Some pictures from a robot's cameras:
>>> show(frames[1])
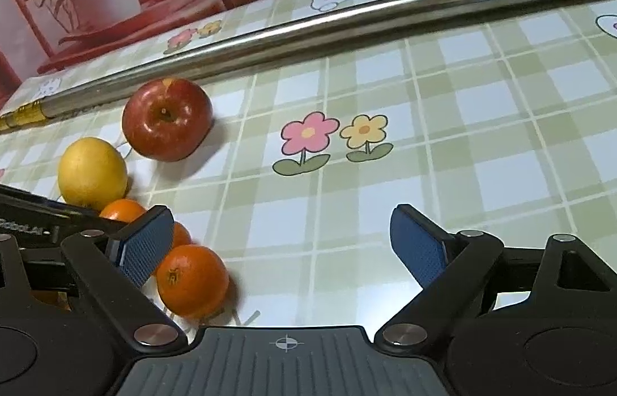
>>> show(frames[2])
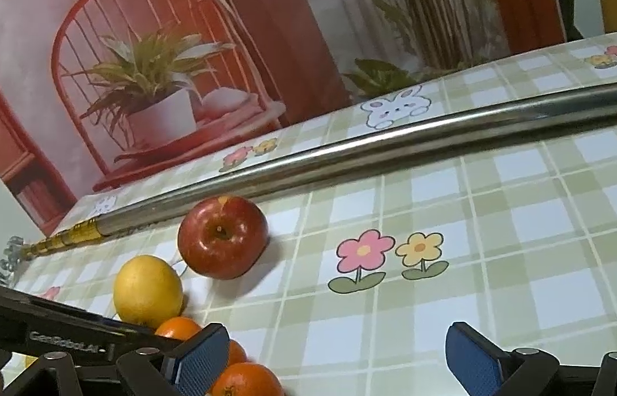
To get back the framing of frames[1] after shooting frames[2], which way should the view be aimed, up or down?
down
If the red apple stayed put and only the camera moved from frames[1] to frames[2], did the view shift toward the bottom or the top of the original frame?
the top
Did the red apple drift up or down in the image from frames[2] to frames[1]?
up
